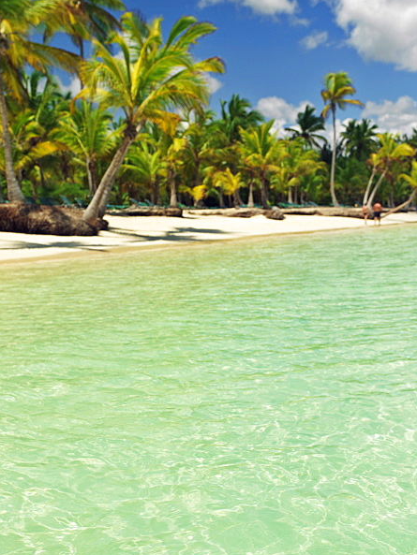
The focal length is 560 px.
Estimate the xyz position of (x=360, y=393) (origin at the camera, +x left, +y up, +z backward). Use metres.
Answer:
(-1.37, -1.05, -5.01)

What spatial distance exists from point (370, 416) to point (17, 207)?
2171 cm

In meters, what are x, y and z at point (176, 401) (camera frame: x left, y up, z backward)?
(0.28, -1.09, -4.88)

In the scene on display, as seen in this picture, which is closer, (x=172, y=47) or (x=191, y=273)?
(x=191, y=273)

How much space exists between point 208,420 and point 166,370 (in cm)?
136

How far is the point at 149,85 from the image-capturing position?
24.4 meters

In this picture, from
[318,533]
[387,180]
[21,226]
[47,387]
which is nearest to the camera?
[318,533]

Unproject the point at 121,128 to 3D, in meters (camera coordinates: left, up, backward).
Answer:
(4.10, 6.96, -27.37)

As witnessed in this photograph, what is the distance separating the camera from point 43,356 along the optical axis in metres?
6.41

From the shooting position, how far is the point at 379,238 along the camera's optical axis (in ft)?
94.5

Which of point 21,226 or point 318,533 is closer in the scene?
point 318,533

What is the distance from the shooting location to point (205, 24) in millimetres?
24930

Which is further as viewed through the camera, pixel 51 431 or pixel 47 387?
pixel 47 387

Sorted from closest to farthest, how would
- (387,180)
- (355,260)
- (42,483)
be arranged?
(42,483)
(355,260)
(387,180)

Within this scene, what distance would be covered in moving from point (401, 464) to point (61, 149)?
106ft

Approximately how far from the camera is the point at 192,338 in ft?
23.5

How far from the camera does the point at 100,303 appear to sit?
32.0 feet

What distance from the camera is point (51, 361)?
6.17 m

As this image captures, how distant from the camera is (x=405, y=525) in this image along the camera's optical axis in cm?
301

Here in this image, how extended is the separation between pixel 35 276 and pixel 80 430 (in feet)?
32.6

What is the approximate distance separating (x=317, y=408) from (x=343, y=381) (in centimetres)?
76

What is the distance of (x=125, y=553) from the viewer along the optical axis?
111 inches

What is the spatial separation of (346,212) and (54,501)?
48140 mm
